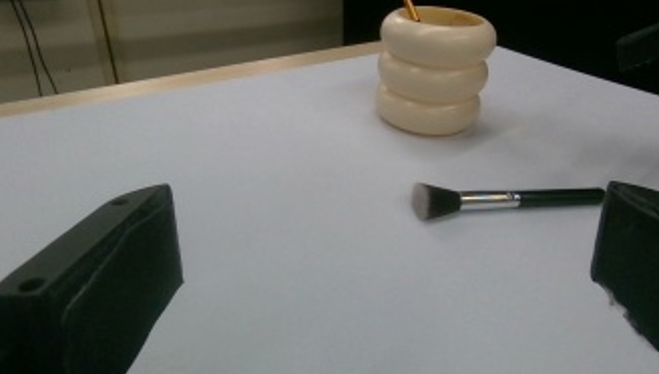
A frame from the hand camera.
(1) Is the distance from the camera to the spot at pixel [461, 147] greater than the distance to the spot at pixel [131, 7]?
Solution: No
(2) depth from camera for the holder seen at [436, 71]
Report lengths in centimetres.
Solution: About 36.1 cm
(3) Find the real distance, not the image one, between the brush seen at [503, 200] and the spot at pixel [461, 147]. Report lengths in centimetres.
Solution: About 9.2 cm
